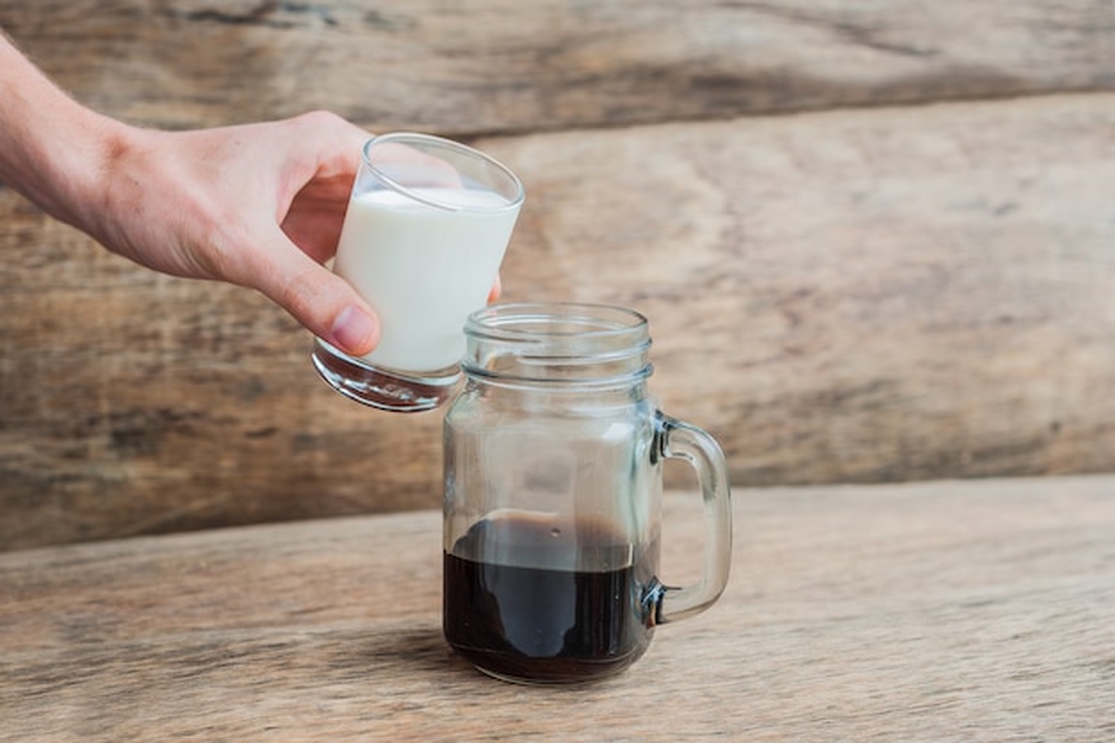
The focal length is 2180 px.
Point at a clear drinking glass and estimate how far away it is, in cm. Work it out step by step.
Location: (565, 496)
Edge pixels: (561, 307), (569, 681)
Size in the image = √((569 − 561)² + (681 − 307)²) = 374 px
Actual size ≈ 13.2 cm
Distance = focal length × actual size ÷ size in the image = 2180 × 13.2 ÷ 374 = 76.9 cm
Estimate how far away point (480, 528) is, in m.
0.77
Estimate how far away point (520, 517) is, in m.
0.77
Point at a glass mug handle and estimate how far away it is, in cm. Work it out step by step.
Location: (715, 521)
Edge pixels: (695, 613), (699, 428)
Size in the image = √((699 − 695)² + (613 − 428)²) = 185 px
Actual size ≈ 6.6 cm
Distance = focal length × actual size ÷ size in the image = 2180 × 6.6 ÷ 185 = 77.8 cm
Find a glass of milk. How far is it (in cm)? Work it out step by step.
Location: (421, 262)
Edge pixels: (385, 408), (449, 141)
Size in the image = √((449 − 385)² + (408 − 141)²) = 275 px
Actual size ≈ 9.7 cm
Distance = focal length × actual size ÷ size in the image = 2180 × 9.7 ÷ 275 = 76.9 cm
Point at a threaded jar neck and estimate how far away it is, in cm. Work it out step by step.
Location: (558, 346)
Edge pixels: (467, 342), (649, 348)
Size in the image = √((649 − 467)² + (348 − 342)²) = 182 px
Actual size ≈ 6.4 cm
Distance = focal length × actual size ÷ size in the image = 2180 × 6.4 ÷ 182 = 76.7 cm
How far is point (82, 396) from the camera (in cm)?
107.5
